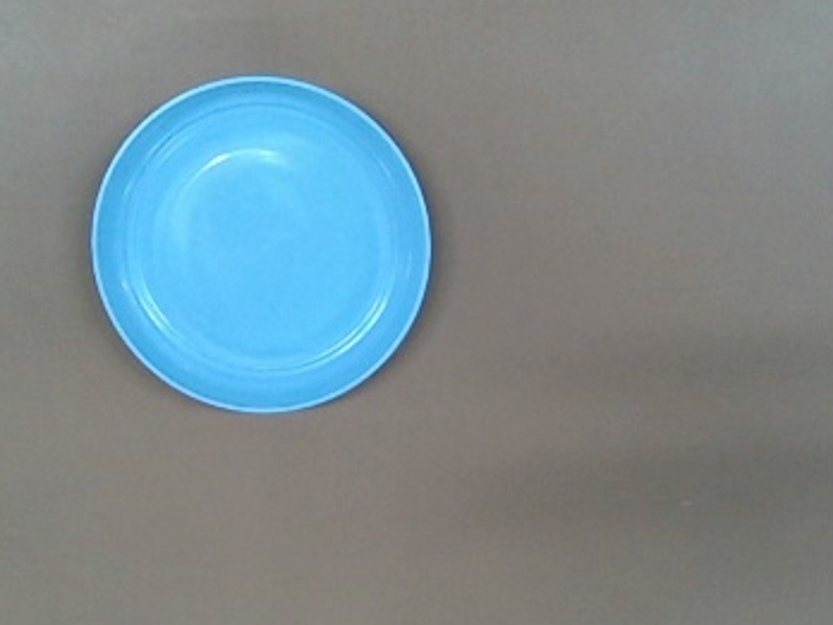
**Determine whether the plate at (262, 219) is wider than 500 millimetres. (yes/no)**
No

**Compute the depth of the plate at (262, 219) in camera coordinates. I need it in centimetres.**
56.2

